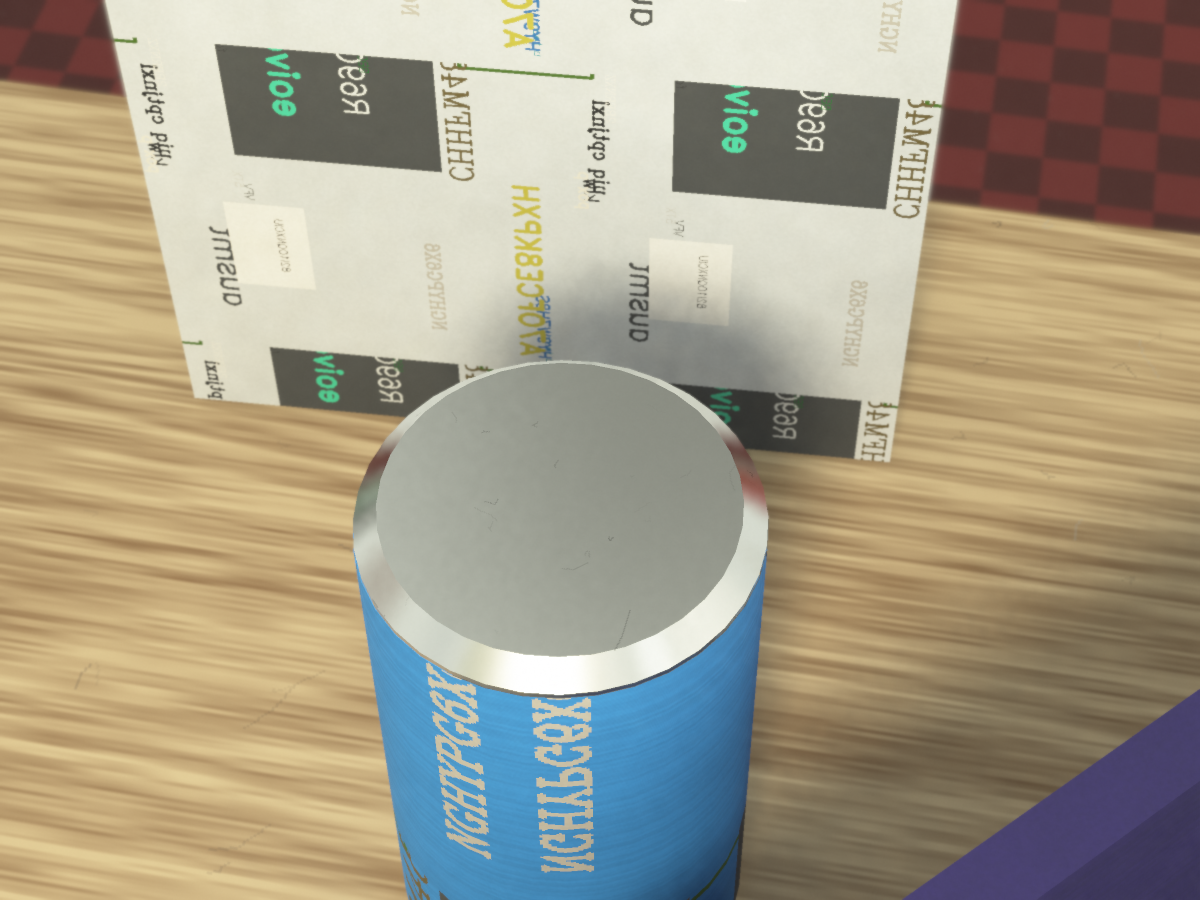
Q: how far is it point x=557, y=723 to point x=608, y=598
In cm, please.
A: 2.1 centimeters
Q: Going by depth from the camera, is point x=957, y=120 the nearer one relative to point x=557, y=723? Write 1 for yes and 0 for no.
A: 0
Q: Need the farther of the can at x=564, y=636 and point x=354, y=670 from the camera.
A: point x=354, y=670
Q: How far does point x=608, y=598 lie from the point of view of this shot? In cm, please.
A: 35.4 centimeters
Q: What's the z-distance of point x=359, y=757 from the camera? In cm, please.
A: 47.9 centimeters
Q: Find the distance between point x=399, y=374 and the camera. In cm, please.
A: 52.3 centimeters
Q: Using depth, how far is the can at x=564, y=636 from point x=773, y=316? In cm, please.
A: 15.9 centimeters
